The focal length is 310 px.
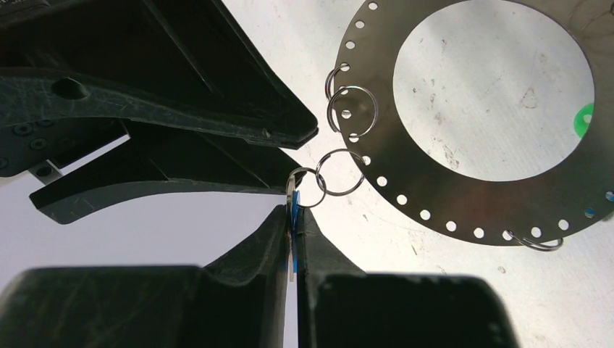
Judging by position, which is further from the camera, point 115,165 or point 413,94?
point 413,94

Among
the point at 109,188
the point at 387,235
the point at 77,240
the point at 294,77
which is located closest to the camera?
the point at 109,188

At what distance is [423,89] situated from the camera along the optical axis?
0.261 meters

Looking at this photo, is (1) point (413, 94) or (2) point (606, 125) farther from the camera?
(1) point (413, 94)

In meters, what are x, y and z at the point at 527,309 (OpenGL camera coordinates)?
(0.178, -0.106, -0.248)

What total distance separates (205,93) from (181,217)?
0.622 metres

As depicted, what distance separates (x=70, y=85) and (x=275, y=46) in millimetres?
437

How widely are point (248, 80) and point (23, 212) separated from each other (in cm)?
70.2

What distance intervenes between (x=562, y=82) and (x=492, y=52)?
45 millimetres

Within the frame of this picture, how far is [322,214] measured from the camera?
58.3 centimetres

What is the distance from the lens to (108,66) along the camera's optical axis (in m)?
0.109

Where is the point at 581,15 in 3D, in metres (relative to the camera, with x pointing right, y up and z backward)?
(0.137, 0.080, -0.154)

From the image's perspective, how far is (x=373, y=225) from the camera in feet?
1.392

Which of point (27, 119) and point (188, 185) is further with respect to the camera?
point (188, 185)

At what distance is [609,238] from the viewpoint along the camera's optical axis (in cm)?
18.0

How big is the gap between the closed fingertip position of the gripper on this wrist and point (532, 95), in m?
0.162

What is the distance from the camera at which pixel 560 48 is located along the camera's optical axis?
167 mm

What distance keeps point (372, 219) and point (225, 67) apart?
341 mm

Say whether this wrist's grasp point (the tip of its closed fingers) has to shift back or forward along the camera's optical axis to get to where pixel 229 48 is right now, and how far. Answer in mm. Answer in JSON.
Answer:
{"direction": "back", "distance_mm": 27}

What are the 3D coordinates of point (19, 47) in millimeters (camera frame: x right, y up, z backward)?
(-88, 40, -96)

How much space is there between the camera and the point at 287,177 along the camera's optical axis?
15.0 centimetres

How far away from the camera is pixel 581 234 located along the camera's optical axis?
0.191 meters

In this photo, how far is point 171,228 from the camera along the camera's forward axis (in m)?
0.664

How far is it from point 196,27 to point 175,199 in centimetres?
62.1

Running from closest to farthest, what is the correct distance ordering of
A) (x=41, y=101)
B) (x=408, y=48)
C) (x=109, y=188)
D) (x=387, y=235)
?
(x=41, y=101)
(x=109, y=188)
(x=408, y=48)
(x=387, y=235)

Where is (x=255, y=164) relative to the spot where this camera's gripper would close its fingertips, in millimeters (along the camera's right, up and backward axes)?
(-19, 23, -3)

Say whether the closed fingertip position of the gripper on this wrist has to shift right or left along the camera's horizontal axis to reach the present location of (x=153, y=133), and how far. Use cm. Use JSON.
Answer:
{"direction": "left", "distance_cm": 7.0}
